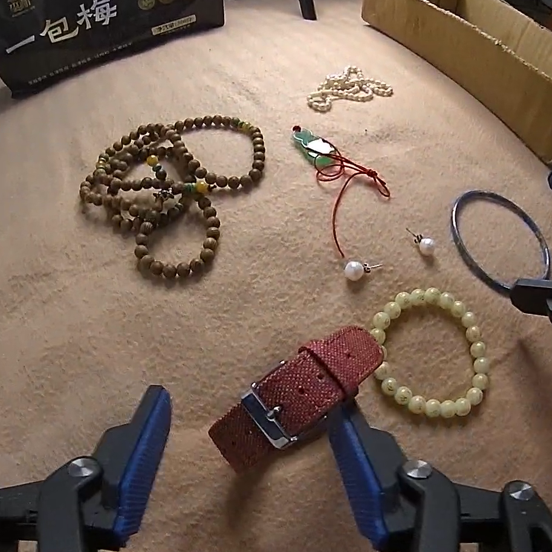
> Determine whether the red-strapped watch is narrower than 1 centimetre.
No
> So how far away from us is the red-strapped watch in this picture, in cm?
10.0 centimetres
